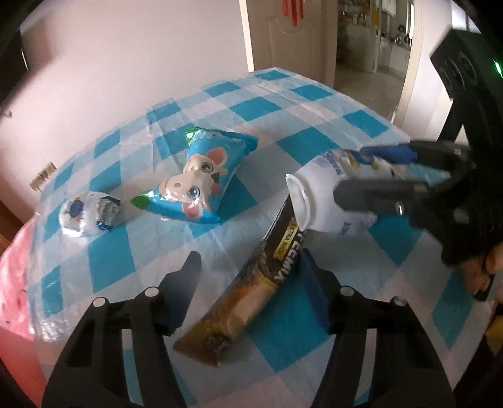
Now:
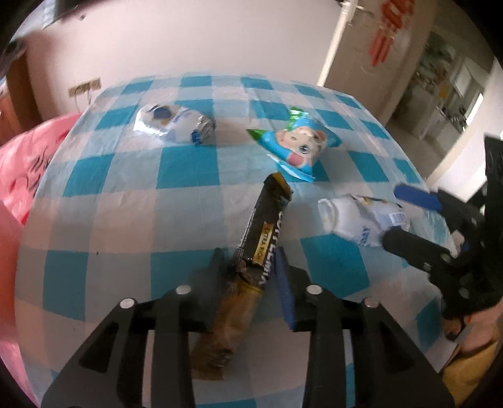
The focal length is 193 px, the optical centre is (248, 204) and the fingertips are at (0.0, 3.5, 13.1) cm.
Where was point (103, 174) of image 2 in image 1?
[59, 288]
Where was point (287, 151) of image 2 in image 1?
[178, 204]
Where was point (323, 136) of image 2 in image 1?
[220, 155]
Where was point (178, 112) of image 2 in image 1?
[85, 201]
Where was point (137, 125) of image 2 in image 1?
[63, 230]
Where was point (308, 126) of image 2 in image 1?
[197, 152]
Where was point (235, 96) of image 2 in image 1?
[141, 142]
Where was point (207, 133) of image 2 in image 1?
[114, 212]
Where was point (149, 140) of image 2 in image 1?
[77, 240]
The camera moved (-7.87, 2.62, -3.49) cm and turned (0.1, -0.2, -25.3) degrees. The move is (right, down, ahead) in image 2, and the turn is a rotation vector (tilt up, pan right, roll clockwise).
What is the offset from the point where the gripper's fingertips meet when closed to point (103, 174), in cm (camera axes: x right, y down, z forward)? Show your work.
In image 1: (59, 288)
Lens distortion: too large to triangulate
Estimated depth ≈ 15.0 cm
Right of the camera ≈ -14.4 cm
Down from the camera ≈ -3.1 cm
From the fingertips = (right, down, depth) - fingertips = (-14.4, -3.1, 15.0) - (0.0, 3.5, 13.1) = (-14.4, -6.6, 1.9) cm
Would the fingertips close on that exact spot? no
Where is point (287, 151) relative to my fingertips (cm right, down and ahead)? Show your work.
In image 1: (178, 204)
Lens distortion: small
Corrected for the turn = (178, 204) rotated by (-0.1, 0.2, 25.3) degrees = (185, 175)
Parallax in x = 185 - 287 = -102 px
Pixels from centre = 185 - 248 = -63 px
Depth = (focal length * move right - pixels from centre * move ahead) / parallax = (193 * (-7.87) - (-63) * (-3.49)) / (-102) = (-1518.91 - 219.87) / (-102) = -1738.78 / (-102) = 17.0 cm
Right of the camera ≈ 3.6 cm
Down from the camera ≈ -5.0 cm
From the fingertips = (right, down, depth) - fingertips = (3.6, -5.0, 17.0) - (0.0, 3.5, 13.1) = (3.6, -8.5, 3.9) cm
Would the fingertips close on that exact spot? no
